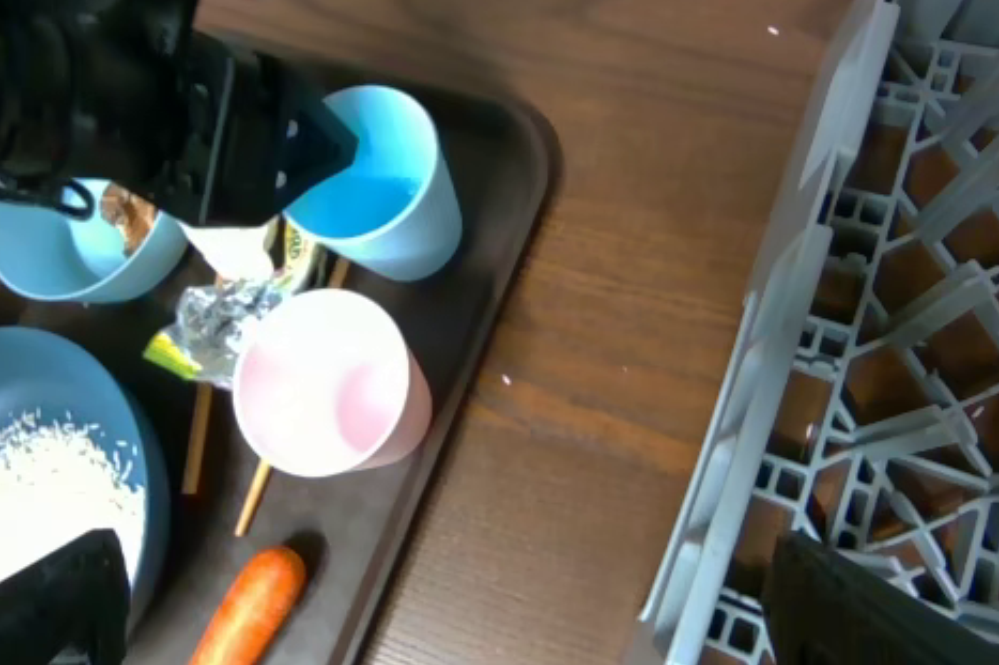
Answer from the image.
Q: Give me the fingertip distance to the brown tray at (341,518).
A: Distance is 271 millimeters.
Q: Give me the fingertip distance to the small light-blue bowl at (56,255).
A: Distance is 416 millimeters.
